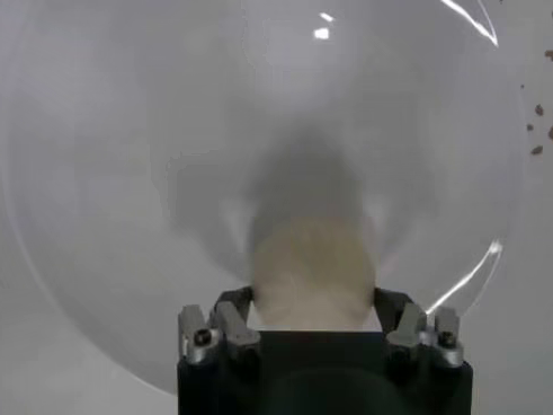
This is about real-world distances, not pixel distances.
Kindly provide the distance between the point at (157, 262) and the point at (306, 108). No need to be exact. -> 5 inches
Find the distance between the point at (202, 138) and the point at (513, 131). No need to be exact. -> 8 inches
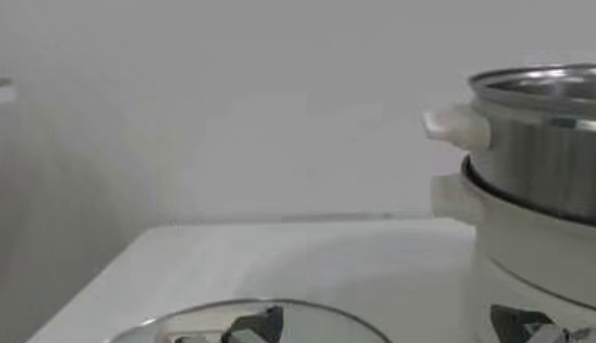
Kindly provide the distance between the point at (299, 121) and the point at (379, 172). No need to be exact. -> 5 inches
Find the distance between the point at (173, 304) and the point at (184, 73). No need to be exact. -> 13 inches
